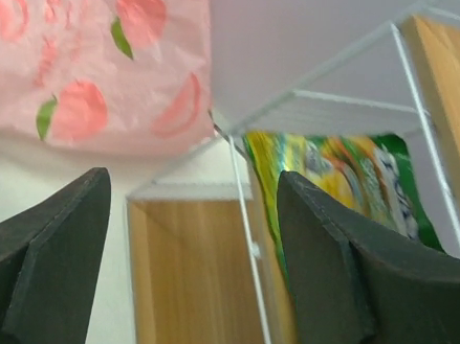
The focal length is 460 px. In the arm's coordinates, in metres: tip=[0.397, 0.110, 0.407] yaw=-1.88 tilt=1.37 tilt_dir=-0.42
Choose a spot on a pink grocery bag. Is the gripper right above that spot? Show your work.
Pink grocery bag: at (73, 56)
Going straight down, the gripper lands at: (11, 296)
Offset right in the image ≈ 0.007 m
Offset up in the image ≈ 0.232 m
Image right, in the arm's axes = (cos(yaw), sin(yaw)) = (cos(-1.88), sin(-1.88)) = (-0.304, -0.953)
Image up, in the arm's axes = (-sin(yaw), cos(yaw)) = (0.953, -0.304)
Move = offset right × image right + offset up × image up = 0.007 × (-0.304, -0.953) + 0.232 × (0.953, -0.304) = (0.219, -0.077) m
New position = tip + move = (0.397, 0.110) + (0.219, -0.077) = (0.616, 0.033) m
Length of the move = √(0.219² + (-0.077)²) = 0.232 m
Lined up (within 0.02 m)? 0.232 ≥ 0.02, so no
